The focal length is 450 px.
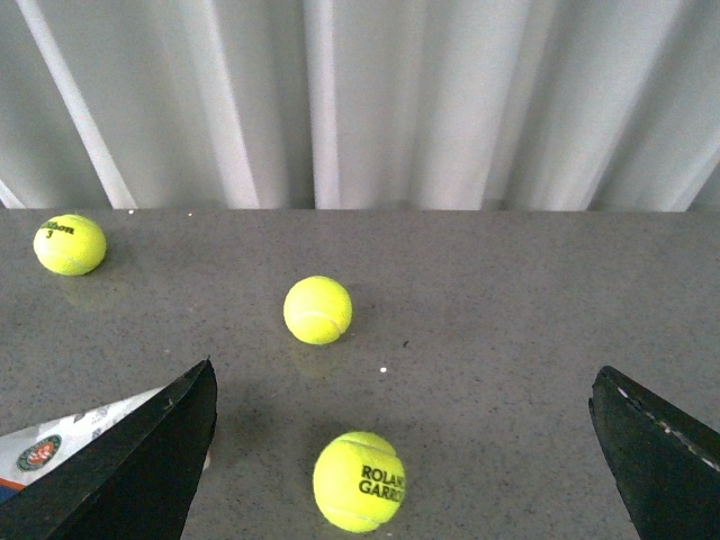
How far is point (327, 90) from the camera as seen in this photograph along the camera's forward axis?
49.6cm

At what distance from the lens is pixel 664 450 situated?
78 millimetres

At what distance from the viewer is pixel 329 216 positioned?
2.010ft

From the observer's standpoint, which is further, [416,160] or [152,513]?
[416,160]

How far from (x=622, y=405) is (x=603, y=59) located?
533 mm

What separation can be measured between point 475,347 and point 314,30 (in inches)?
14.39

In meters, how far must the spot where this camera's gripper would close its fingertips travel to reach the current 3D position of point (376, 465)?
0.238

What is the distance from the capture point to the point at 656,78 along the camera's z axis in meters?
0.528

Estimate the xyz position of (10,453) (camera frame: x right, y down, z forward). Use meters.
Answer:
(-0.265, 0.135, 0.336)

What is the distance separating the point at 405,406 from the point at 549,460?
13.0 centimetres

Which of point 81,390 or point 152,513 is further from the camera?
point 81,390

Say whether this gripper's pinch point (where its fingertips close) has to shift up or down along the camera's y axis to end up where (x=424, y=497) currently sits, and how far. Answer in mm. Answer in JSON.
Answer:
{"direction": "down", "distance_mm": 155}

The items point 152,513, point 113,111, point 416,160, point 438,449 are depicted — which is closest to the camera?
point 152,513

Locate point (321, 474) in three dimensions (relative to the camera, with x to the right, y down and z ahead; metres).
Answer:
(-0.028, 0.141, 0.316)

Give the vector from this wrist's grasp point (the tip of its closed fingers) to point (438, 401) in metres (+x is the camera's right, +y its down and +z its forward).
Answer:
(0.064, 0.094, 0.316)

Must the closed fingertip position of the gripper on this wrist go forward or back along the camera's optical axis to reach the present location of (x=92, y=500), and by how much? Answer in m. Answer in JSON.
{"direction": "back", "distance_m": 0.039}

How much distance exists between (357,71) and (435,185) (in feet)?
0.625

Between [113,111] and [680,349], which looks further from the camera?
[113,111]

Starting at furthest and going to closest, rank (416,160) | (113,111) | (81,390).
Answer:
(416,160), (113,111), (81,390)

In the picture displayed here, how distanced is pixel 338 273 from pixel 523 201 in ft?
1.031

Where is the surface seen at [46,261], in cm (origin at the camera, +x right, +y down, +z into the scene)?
(-34.3, -1.5, 48.5)

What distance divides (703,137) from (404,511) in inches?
22.63

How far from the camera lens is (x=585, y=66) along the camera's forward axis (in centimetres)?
51.0

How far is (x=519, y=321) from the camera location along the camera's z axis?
0.487 m

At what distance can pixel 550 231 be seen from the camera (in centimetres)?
60.2

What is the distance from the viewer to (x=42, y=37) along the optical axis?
44.2 centimetres

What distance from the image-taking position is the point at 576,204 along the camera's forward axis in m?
0.631
